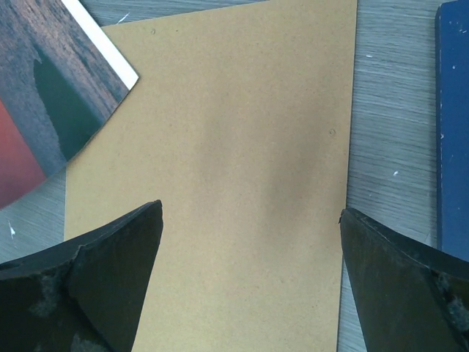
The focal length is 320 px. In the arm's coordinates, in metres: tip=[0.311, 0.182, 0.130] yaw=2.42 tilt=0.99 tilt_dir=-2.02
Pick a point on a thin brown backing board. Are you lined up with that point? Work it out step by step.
Thin brown backing board: pixel (220, 142)
Going straight down, the gripper lands at: (306, 205)
Error right in the image ≈ -0.076 m
Error up in the image ≈ 0.054 m
Image right, in the arm's axes = (cos(yaw), sin(yaw)) = (cos(2.42), sin(2.42)) = (-0.751, 0.661)
Image up, in the arm's axes = (-sin(yaw), cos(yaw)) = (-0.661, -0.751)
Move = error right · image right + error up · image up = -0.076 · (-0.751, 0.661) + 0.054 · (-0.661, -0.751) = (0.021, -0.091) m
New position = tip + move = (0.311, 0.182) + (0.021, -0.091) = (0.332, 0.091) m
Distance to move = √(0.021² + (-0.091)²) = 0.093 m
Lined up (within 0.02 m)? 0.093 ≥ 0.02, so no
